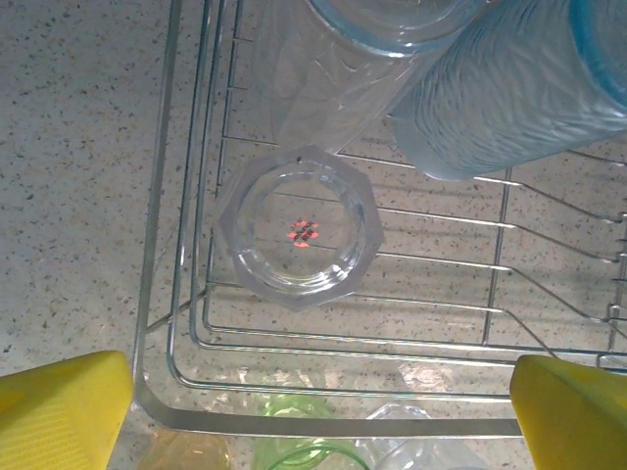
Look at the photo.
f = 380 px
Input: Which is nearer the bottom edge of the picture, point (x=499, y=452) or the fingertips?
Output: Point (x=499, y=452) is nearer the bottom of the picture than the fingertips.
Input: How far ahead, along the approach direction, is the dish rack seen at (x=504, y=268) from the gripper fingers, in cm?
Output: Looks like 18.6 centimetres.
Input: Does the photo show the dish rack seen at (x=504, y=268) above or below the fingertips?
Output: The dish rack seen at (x=504, y=268) appears above the fingertips in the photo.
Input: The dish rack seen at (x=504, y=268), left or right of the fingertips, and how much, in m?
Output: For the dish rack seen at (x=504, y=268): 0.143 metres to the right.
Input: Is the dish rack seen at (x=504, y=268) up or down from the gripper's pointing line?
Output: For pointing at the dish rack seen at (x=504, y=268), the required vertical shift in the gripper frame is down.
